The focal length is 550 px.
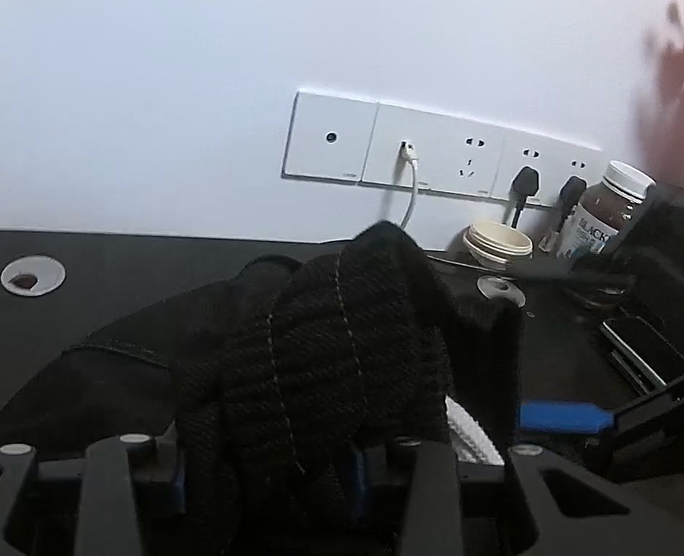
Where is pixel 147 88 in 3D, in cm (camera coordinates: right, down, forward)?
(-19.0, -19.2, 50.3)

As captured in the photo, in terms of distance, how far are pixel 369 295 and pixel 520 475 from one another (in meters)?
0.047

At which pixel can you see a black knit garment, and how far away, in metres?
[320, 349], 0.112 metres

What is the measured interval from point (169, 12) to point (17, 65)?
0.534 feet

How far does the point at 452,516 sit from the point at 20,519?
65 mm

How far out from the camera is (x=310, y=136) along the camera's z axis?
57.9cm

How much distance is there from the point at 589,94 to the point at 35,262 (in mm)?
674

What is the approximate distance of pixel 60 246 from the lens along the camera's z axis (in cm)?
48.9

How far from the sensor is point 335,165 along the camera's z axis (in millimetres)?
603

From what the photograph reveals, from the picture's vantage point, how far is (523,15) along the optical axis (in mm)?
560

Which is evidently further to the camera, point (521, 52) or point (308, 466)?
point (521, 52)

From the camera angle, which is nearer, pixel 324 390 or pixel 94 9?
pixel 324 390

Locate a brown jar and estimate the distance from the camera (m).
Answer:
(609, 211), 0.569 m

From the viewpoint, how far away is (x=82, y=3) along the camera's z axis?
1.433 feet

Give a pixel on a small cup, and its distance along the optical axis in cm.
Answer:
[496, 245], 63.3 cm

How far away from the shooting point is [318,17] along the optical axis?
51.2cm

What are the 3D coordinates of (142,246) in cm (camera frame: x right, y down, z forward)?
(-19.9, -3.2, 52.3)

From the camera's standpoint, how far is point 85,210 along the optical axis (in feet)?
1.793

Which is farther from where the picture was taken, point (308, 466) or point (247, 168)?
point (247, 168)

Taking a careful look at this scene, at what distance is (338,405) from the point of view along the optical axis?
0.357ft
